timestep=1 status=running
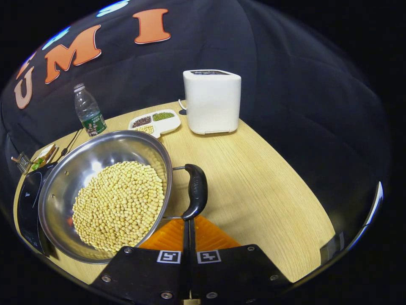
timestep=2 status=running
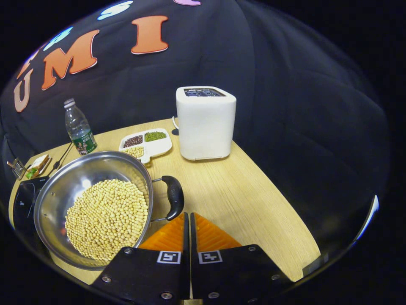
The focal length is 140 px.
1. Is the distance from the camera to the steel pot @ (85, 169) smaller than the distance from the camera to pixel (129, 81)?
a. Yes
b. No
a
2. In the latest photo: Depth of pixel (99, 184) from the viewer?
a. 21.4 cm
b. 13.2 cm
a
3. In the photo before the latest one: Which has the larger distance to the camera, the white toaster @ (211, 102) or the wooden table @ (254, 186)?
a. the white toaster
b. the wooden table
a
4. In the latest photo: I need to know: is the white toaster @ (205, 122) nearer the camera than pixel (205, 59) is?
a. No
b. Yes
b
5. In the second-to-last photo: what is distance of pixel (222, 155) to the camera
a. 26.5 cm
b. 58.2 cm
a
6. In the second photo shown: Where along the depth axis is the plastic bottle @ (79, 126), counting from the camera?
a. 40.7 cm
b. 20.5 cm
b
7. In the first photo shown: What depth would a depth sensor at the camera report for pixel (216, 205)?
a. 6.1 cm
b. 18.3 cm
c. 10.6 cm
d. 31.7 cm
b
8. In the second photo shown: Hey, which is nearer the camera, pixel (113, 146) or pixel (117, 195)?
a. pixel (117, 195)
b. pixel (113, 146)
a
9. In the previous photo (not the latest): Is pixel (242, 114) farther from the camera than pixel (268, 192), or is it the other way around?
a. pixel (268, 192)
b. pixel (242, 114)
b
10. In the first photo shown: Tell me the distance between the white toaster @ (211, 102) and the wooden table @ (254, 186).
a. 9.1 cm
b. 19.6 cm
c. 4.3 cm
b
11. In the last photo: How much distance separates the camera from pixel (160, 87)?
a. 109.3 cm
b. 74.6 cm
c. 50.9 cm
c
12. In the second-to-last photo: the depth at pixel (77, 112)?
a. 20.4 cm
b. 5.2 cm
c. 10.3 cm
a
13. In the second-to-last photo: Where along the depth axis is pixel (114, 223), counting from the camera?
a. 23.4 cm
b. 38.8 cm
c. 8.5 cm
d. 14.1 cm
d
